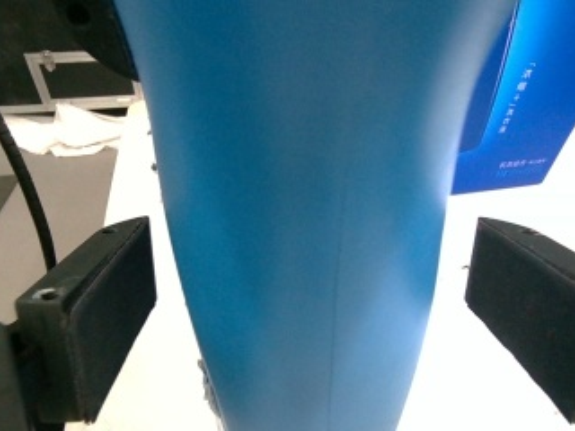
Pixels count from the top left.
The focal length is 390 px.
The z-distance from the camera to the blue box located at 541,88 is 29 cm.
Looking at pixel 85,360 and pixel 507,324, the camera sits closer to pixel 85,360.
Seen from the camera, pixel 6,17 lies at a depth of 149 cm.
The scene depth at pixel 478,184 is 34 cm.
From the camera's viewpoint, the closer of pixel 29,313 and pixel 121,218 is pixel 29,313.
In the real scene, pixel 121,218 and the blue box located at 541,88 are separated by 33 cm, point to point.
Relative to the camera, pixel 13,33 sits at a depth of 153 cm.
